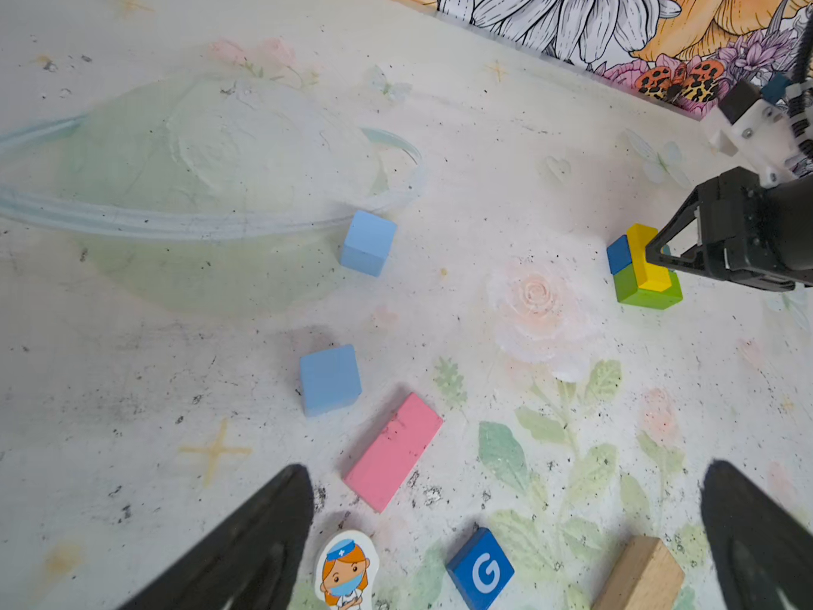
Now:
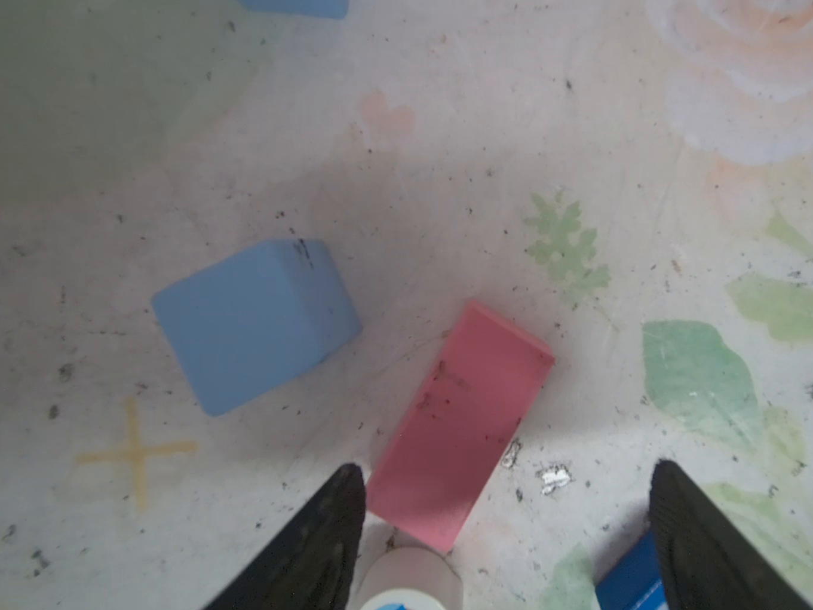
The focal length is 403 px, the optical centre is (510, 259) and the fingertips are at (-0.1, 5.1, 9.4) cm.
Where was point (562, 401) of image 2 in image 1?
[440, 454]
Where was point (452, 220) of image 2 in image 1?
[405, 361]
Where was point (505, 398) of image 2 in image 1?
[421, 436]
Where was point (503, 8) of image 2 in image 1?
[437, 287]
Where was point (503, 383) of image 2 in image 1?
[422, 433]
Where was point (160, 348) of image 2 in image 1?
[252, 395]
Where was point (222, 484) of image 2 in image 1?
[258, 475]
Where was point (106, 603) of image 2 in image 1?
[154, 549]
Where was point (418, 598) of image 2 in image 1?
[362, 537]
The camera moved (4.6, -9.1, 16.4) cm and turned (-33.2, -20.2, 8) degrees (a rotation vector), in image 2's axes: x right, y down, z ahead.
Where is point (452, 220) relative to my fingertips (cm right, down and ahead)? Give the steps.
In image 1: (405, 361)
Lens distortion: small
Without the rotation = (405, 361) rotated by (33.2, 20.2, -8) degrees = (551, 122)
Disparity in x = 551 − 452 = 99 px
Pixels from centre = 551 − 510 = 41 px
Depth = (focal length × move right − pixels from centre × move ahead) / disparity = (403 × 4.6 − 41 × 16.4) / 99 = (1853.8 − 672.4) / 99 = 1181.4 / 99 = 11.9 cm
Right of the camera = (x − centre x) × depth / focal length = (452 − 510) × 11.9 / 403 = -1.7 cm
Down from the camera = (y − centre y) × depth / focal length = (220 − 259) × 11.9 / 403 = -1.2 cm
Offset = (right, down, depth) − fingertips = (-1.7, -1.2, 11.9) − (-0.1, 5.1, 9.4) = (-1.6, -6.3, 2.5) cm
Would closing now pinch that exact spot? no
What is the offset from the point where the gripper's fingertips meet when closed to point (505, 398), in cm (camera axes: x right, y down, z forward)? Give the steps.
In image 1: (421, 436)
Lens distortion: small
Without the rotation = (421, 436) rotated by (33.2, 20.2, -8) degrees = (577, 190)
Disparity in y = 190 − 398 = -208 px
Pixels from centre = 190 − 259 = -69 px
Depth = (focal length × move down − pixels from centre × move ahead) / disparity = (403 × (-9.1) − (-69) × 16.4) / (-208) = (-3667.3 − (-1131.6)) / (-208) = -2535.7 / (-208) = 12.2 cm
Right of the camera ≈ -0.2 cm
Down from the camera ≈ 3.9 cm
Offset = (right, down, depth) − fingertips = (-0.2, 3.9, 12.2) − (-0.1, 5.1, 9.4) = (-0.1, -1.2, 2.8) cm
Would closing now pinch that exact spot? no
